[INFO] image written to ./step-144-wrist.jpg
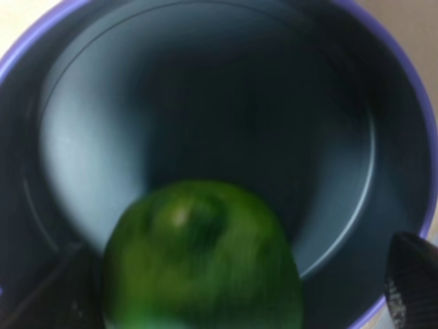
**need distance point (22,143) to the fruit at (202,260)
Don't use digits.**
seven centimetres

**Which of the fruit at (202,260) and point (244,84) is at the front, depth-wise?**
the fruit at (202,260)

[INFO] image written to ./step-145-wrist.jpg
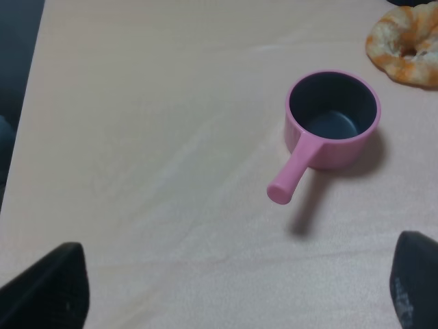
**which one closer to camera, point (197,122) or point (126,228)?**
point (126,228)

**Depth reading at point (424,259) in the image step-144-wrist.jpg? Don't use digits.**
ten centimetres

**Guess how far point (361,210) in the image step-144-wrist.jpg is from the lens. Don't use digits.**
seventeen centimetres

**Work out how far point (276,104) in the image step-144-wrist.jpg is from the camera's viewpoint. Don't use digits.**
sixteen centimetres

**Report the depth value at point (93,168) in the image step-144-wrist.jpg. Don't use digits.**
fifteen centimetres

